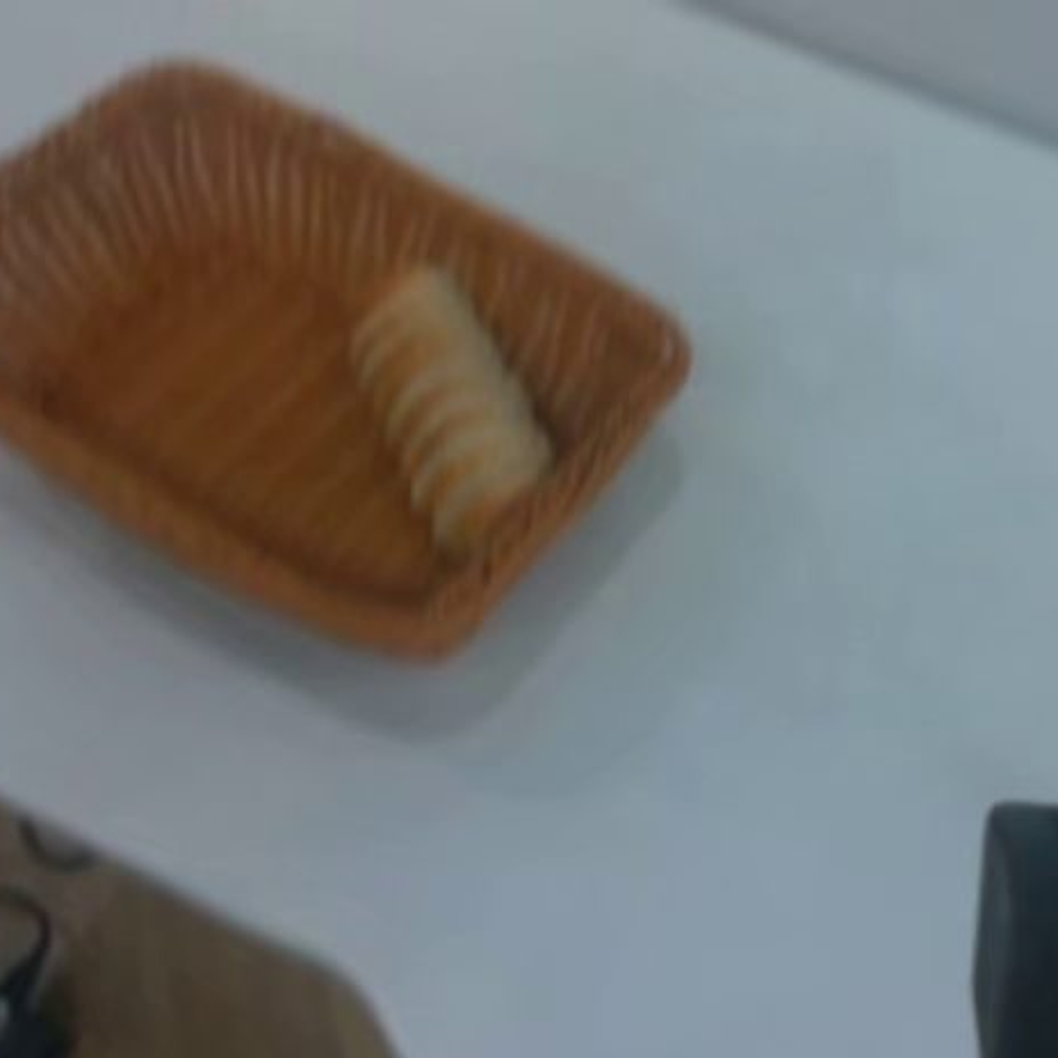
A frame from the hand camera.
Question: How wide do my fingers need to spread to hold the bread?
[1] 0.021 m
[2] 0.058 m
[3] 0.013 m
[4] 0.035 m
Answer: [2] 0.058 m

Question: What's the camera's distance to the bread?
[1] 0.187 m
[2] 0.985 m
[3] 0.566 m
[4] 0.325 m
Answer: [3] 0.566 m

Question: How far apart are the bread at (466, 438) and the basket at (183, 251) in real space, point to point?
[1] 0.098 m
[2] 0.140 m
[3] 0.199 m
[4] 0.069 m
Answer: [3] 0.199 m

